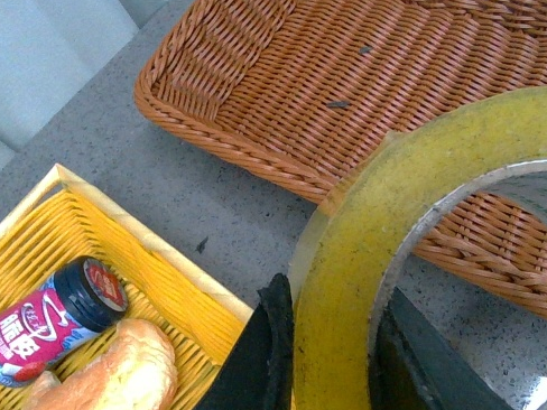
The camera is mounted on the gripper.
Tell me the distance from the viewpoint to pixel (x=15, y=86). 0.382 m or so.
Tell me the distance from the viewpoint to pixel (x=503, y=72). 0.308 m or so.
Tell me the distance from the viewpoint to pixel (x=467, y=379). 0.067 m or so.
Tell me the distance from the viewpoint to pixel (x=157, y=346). 0.255 m or so.
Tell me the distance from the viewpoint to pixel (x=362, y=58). 0.342 m or so.
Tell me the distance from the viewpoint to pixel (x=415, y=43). 0.338 m or so.
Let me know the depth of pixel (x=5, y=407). Depth: 0.292 m.
